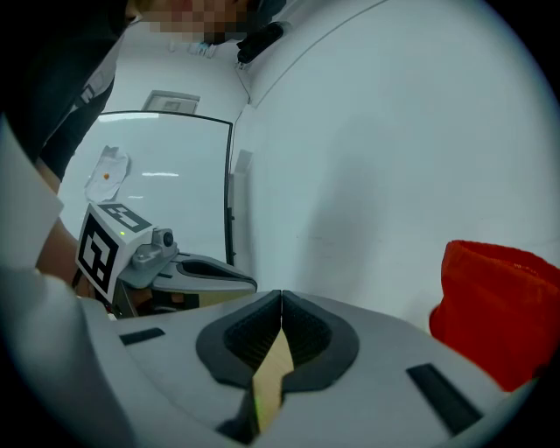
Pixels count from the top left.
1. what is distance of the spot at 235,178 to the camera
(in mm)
994 millimeters.
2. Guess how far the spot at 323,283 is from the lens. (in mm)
462 millimeters.
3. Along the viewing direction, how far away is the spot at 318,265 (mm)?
484 millimeters.
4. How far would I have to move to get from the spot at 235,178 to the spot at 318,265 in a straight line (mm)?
887 millimeters.
